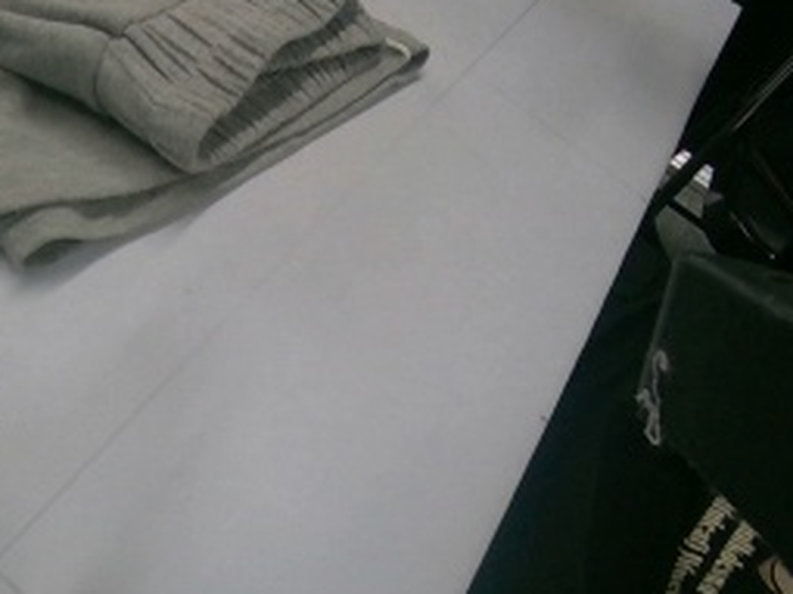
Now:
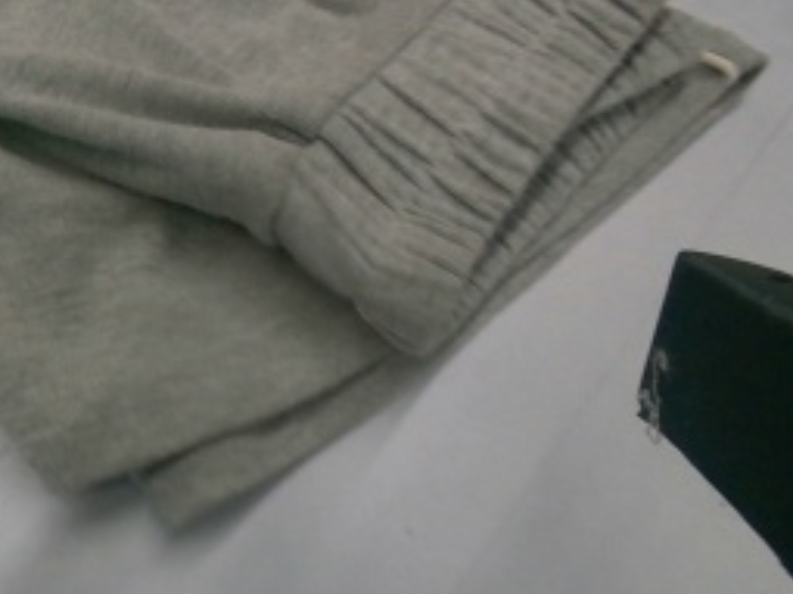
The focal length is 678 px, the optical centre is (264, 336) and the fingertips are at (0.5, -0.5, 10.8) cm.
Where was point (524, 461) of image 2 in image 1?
[268, 256]
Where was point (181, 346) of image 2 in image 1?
[32, 156]
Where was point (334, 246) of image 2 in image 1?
[132, 93]
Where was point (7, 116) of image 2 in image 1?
out of view
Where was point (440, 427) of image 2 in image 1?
[211, 234]
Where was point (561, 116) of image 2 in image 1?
[277, 39]
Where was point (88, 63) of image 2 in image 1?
out of view
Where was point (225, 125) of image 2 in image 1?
[62, 20]
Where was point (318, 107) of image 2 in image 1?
[124, 18]
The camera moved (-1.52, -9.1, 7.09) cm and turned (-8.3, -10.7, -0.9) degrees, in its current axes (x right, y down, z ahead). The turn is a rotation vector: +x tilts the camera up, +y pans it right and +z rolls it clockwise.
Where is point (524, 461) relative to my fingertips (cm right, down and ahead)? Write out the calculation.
Same point in image 1: (268, 256)
Lens distortion: small
Corrected for the turn = (268, 256) rotated by (8.3, 10.7, 0.9) degrees = (401, 152)
Shift in y = 152 - 461 = -309 px
Pixels from centre = 152 - 336 = -184 px
Depth = (focal length * move down - pixels from centre * move ahead) / shift = (678 * (-9.1) - (-184) * 7.09) / (-309) = (-6169.8 - (-1304.56)) / (-309) = -4865.24 / (-309) = 15.7 cm
Right of the camera = (x - centre x) * depth / focal length = (524 - 264) * 15.7 / 678 = 6.0 cm
Down from the camera = (y - centre y) * depth / focal length = (461 - 336) * 15.7 / 678 = 2.9 cm
From the fingertips = (right, down, depth) - fingertips = (6.0, 2.9, 15.7) - (0.5, -0.5, 10.8) = (5.5, 3.4, 4.9) cm
If I closed now, would that point be between the fingertips? no
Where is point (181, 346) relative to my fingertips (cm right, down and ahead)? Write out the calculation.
Same point in image 1: (32, 156)
Lens distortion: small
Corrected for the turn = (32, 156) rotated by (8.3, 10.7, 0.9) degrees = (162, 54)
Shift in y = 54 - 346 = -292 px
Pixels from centre = 54 - 336 = -282 px
Depth = (focal length * move down - pixels from centre * move ahead) / shift = (678 * (-9.1) - (-282) * 7.09) / (-292) = (-6169.8 - (-1999.38)) / (-292) = -4170.42 / (-292) = 14.3 cm
Right of the camera = (x - centre x) * depth / focal length = (181 - 264) * 14.3 / 678 = -1.8 cm
Down from the camera = (y - centre y) * depth / focal length = (346 - 336) * 14.3 / 678 = 0.2 cm
From the fingertips = (right, down, depth) - fingertips = (-1.8, 0.2, 14.3) - (0.5, -0.5, 10.8) = (-2.3, 0.7, 3.5) cm
If I closed now, would that point be between the fingertips? no
